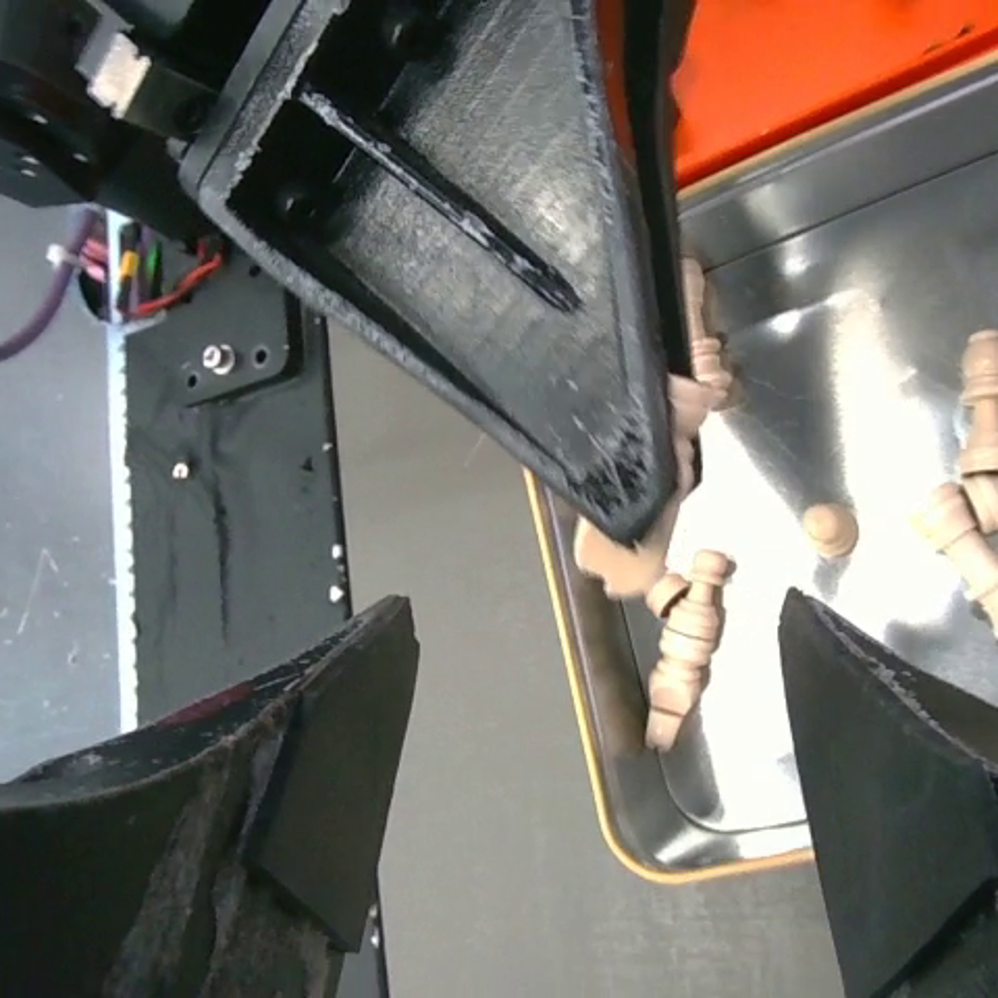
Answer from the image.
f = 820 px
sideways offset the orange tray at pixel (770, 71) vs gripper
5.7 cm right

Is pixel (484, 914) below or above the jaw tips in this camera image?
below

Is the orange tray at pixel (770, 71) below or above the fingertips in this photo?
above

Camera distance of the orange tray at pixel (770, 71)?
28.2 cm

